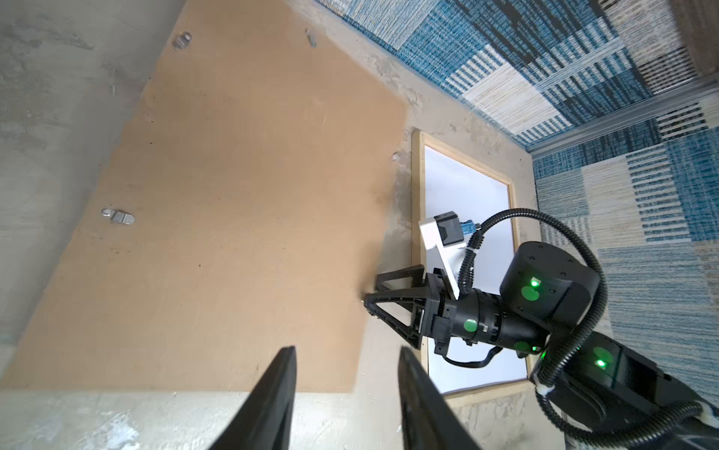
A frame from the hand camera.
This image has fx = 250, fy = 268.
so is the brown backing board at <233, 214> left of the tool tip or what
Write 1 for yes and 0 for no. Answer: 1
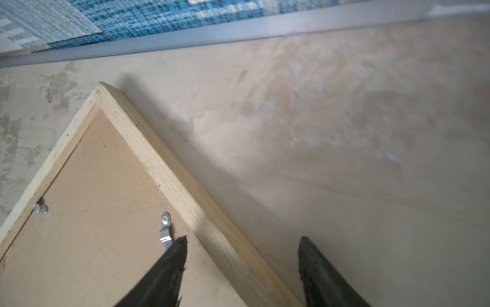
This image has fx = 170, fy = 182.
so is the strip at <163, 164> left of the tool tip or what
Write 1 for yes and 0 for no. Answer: 1
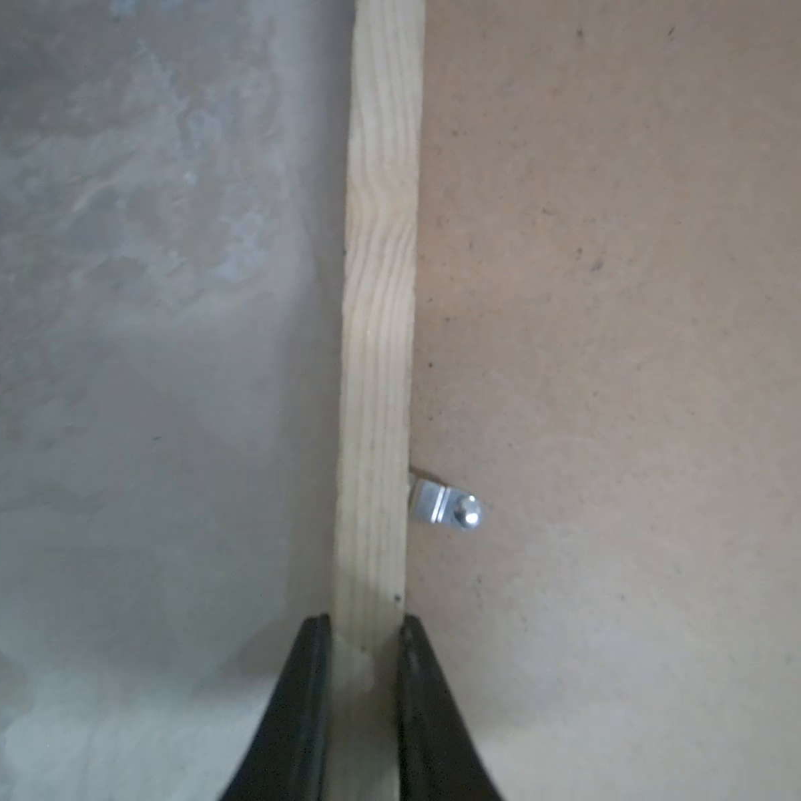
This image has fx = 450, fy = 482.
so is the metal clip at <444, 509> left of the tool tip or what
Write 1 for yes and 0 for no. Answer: 0
